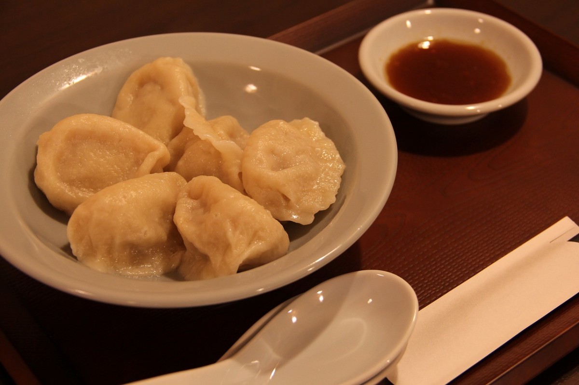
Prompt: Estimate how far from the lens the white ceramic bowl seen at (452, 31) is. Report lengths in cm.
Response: Maybe 40.0 cm.

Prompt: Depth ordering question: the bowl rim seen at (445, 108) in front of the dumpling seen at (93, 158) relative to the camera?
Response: No

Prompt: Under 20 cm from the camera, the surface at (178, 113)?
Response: No

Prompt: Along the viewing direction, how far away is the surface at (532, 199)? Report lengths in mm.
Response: Depth: 317 mm.

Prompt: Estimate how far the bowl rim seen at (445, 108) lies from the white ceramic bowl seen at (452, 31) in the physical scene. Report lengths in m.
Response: Just about 0.087 m.

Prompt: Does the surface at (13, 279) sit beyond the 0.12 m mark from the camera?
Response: Yes

